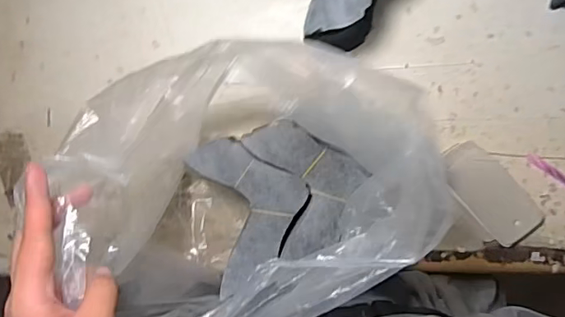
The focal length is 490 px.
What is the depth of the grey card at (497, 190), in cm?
52.5
